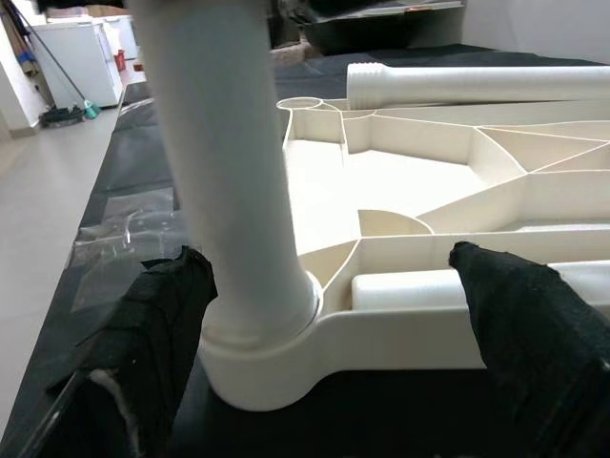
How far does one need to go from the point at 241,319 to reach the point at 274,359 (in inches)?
0.81

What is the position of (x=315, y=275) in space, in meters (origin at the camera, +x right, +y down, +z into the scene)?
(0.005, 0.019, 0.180)

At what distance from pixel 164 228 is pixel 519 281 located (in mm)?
260

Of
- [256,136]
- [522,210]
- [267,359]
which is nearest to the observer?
[256,136]

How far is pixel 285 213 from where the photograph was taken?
13.3 centimetres

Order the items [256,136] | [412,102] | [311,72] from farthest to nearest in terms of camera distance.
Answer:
[311,72], [412,102], [256,136]

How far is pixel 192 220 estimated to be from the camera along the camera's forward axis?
0.128 m

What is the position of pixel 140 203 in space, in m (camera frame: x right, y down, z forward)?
(-0.139, -0.026, 0.327)

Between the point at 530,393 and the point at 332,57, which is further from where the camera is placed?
the point at 332,57

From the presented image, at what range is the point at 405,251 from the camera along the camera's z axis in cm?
17.4

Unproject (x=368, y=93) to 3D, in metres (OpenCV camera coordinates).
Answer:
(0.061, -0.137, 0.375)

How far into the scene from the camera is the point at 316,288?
0.535ft

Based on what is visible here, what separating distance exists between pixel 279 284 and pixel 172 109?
2.69 inches

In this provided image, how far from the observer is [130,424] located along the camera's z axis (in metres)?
0.063

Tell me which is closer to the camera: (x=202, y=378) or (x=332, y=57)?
(x=202, y=378)

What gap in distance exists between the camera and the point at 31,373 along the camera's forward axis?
0.184 metres

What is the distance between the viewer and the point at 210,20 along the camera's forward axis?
9.6 centimetres

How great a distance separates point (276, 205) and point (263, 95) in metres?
0.035

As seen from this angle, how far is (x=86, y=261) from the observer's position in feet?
0.844

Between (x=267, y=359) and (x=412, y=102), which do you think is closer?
(x=267, y=359)

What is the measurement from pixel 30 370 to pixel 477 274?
0.669 ft

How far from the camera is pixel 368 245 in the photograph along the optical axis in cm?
17.8
